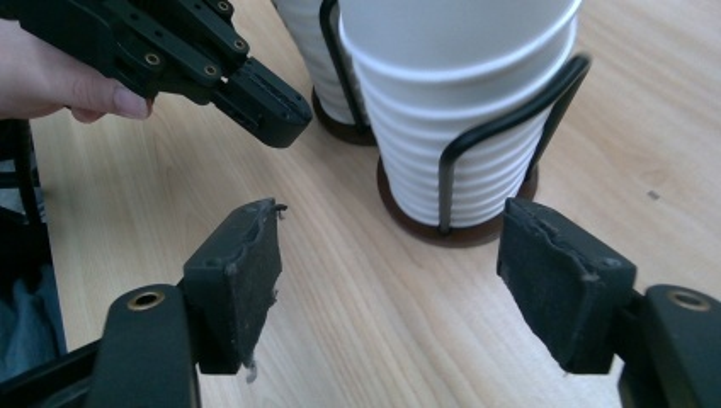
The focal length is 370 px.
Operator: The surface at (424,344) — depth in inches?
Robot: 8.8 inches
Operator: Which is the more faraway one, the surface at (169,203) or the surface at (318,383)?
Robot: The surface at (169,203)
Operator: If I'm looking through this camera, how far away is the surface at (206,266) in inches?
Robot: 2.7 inches
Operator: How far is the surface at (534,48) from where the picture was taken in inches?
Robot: 4.8 inches
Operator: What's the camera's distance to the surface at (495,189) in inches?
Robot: 7.7 inches
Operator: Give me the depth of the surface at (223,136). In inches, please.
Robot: 13.1 inches
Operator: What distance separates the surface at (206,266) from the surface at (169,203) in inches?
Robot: 11.1 inches
